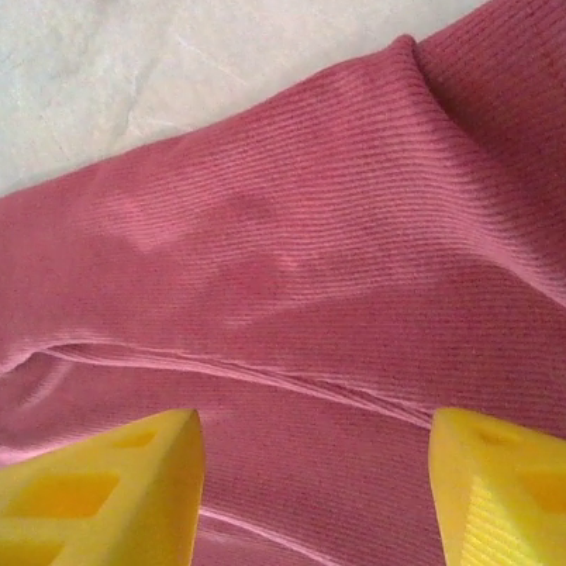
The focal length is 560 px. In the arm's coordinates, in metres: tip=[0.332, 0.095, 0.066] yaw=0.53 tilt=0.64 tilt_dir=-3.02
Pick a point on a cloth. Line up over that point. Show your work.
Cloth: pixel (496, 217)
Spot straight below the gripper: (432, 336)
Offset right in the image: about 0.016 m
Offset up in the image: about 0.033 m
Image right, in the arm's axes = (cos(yaw), sin(yaw)) = (cos(0.53), sin(0.53)) = (0.863, 0.506)
Image up, in the arm's axes = (-sin(yaw), cos(yaw)) = (-0.506, 0.863)
Move = offset right * image right + offset up * image up = 0.016 * (0.863, 0.506) + 0.033 * (-0.506, 0.863) = (-0.003, 0.037) m
Goal = tip + move = (0.332, 0.095) + (-0.003, 0.037) = (0.329, 0.132) m
Length of the move = sqrt((-0.003)^2 + 0.037^2) = 0.037 m
Lined up already (within 0.02 m)? 0.037 >= 0.02, so no
